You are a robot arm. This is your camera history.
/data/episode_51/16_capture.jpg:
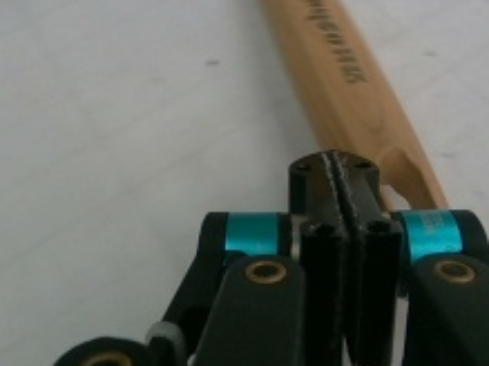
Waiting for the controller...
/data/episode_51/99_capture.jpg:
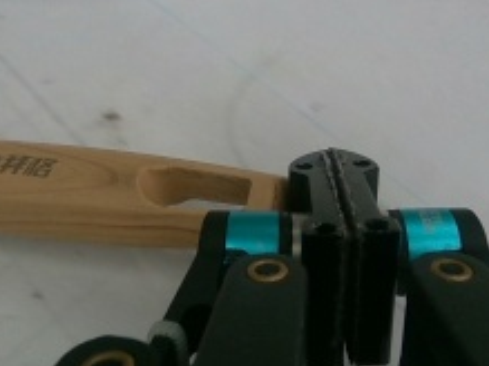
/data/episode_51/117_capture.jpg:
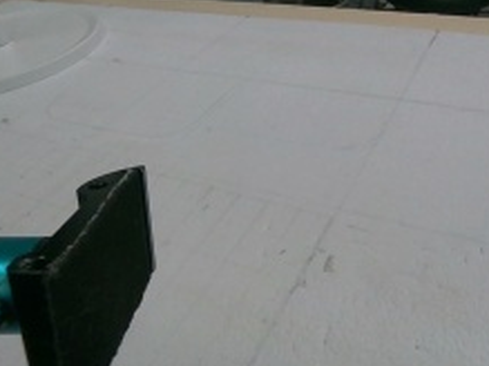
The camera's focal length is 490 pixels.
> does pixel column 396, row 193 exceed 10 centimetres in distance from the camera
yes
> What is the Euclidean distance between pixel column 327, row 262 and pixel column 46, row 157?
22.3 centimetres
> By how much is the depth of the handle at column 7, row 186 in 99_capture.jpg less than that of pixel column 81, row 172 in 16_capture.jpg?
2.7 centimetres
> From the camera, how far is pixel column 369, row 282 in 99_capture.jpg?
7.2 centimetres
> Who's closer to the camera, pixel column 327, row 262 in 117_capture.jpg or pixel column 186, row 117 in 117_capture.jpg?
pixel column 327, row 262 in 117_capture.jpg
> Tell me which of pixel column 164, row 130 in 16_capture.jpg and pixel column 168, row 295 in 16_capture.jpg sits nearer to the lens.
pixel column 168, row 295 in 16_capture.jpg
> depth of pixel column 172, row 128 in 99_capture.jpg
13.7 centimetres
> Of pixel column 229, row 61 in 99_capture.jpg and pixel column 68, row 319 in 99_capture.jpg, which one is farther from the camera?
pixel column 229, row 61 in 99_capture.jpg
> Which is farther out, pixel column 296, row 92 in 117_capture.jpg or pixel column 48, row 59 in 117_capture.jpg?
pixel column 48, row 59 in 117_capture.jpg
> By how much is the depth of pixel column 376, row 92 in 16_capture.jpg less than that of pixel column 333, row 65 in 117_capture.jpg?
30.0 centimetres
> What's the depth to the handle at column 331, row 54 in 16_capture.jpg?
12.5 centimetres
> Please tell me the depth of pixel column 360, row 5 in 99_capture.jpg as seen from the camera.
15.8 centimetres
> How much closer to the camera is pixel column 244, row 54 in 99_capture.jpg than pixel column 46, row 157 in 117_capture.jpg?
20.4 centimetres
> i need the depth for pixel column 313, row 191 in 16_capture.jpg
8.6 centimetres
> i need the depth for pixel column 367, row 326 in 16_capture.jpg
7.6 centimetres
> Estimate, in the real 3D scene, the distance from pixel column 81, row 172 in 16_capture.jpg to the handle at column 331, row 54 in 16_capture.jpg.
7.4 centimetres
